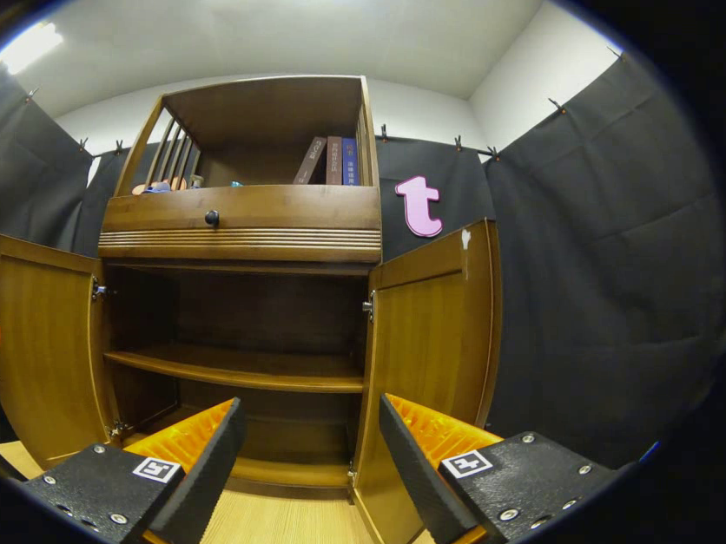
In the actual world, the spot at pixel (116, 362) is how far from the spot at pixel (104, 383)? -> approx. 75 millimetres
Range to the spot at pixel (383, 364)? -> approx. 402 millimetres
distance the knobbed drawer located at (241, 221) and the spot at pixel (288, 343) -> approx. 508 millimetres
